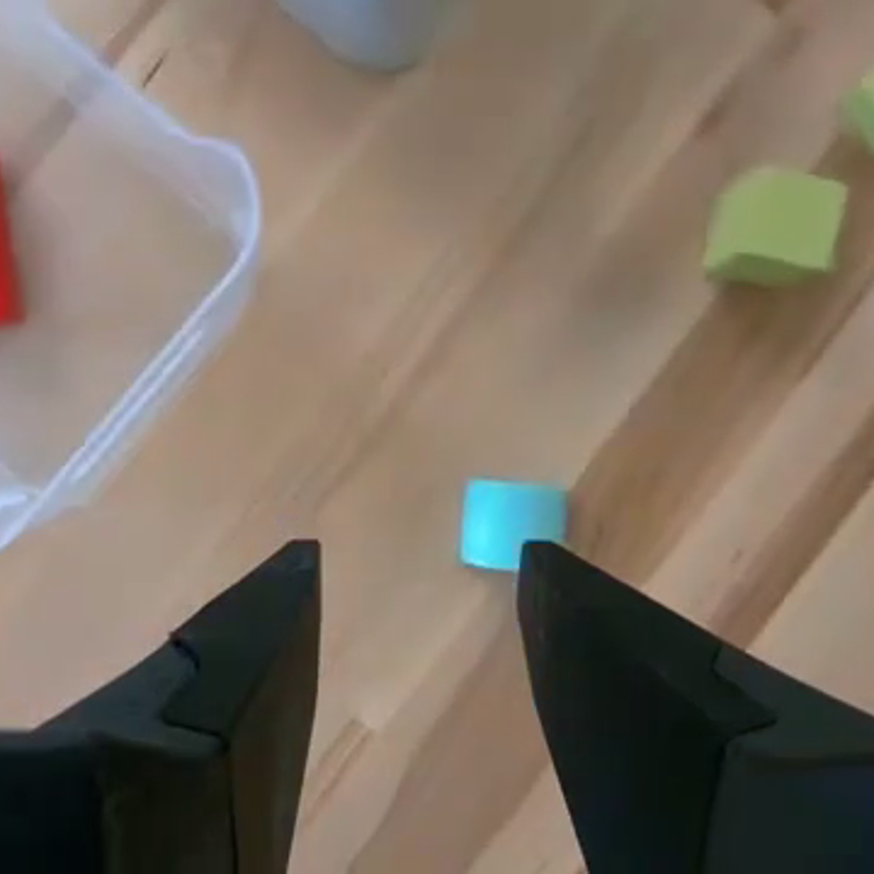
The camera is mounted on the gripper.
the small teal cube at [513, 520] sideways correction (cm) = 4 to the right
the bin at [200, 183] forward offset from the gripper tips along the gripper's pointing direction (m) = 0.20
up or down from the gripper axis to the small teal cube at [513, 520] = down
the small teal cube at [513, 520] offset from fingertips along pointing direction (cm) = 15
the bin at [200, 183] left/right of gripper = left
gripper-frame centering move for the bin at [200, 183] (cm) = 7 to the left and 5 up
